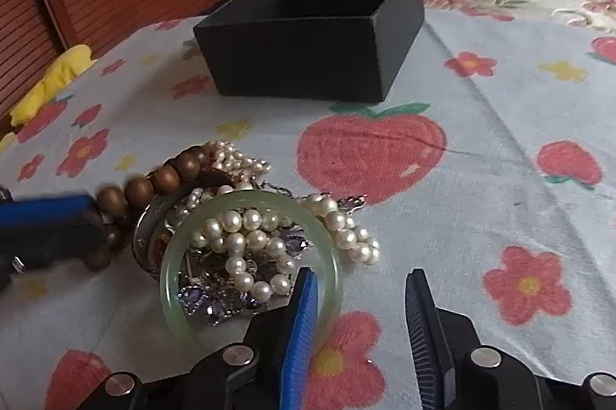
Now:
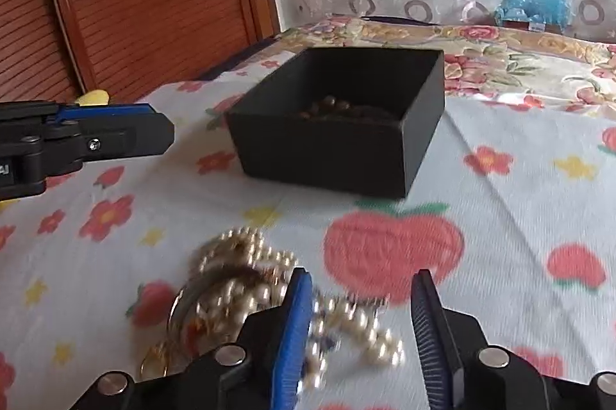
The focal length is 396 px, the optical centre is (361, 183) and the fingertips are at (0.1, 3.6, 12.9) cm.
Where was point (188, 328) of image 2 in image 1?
[155, 243]
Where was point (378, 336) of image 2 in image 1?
[352, 236]
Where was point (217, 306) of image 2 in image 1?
[184, 216]
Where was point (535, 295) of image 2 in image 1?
[526, 190]
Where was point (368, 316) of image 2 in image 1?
[342, 216]
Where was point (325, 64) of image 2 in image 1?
out of view
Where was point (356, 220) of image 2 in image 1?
[330, 123]
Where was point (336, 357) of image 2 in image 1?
[306, 258]
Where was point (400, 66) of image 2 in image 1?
out of view
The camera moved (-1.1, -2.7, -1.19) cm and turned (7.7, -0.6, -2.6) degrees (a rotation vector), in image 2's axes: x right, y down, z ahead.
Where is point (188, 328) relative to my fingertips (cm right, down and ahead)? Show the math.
Match in image 1: (155, 243)
Lens distortion: too large to triangulate
Depth by eye ≈ 17.8 cm
Right of the camera ≈ -8.8 cm
Down from the camera ≈ 7.4 cm
Offset = (right, down, depth) - fingertips = (-8.8, 7.4, 17.8) - (0.1, 3.6, 12.9) = (-8.9, 3.8, 4.9) cm
Between the fingers? no
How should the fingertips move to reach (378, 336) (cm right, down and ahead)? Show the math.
Match in image 1: (352, 236)
Lens distortion: too large to triangulate
Depth by eye ≈ 17.4 cm
Right of the camera ≈ 0.8 cm
Down from the camera ≈ 7.1 cm
Offset = (right, down, depth) - fingertips = (0.8, 7.1, 17.4) - (0.1, 3.6, 12.9) = (0.7, 3.5, 4.5) cm
Between the fingers? no
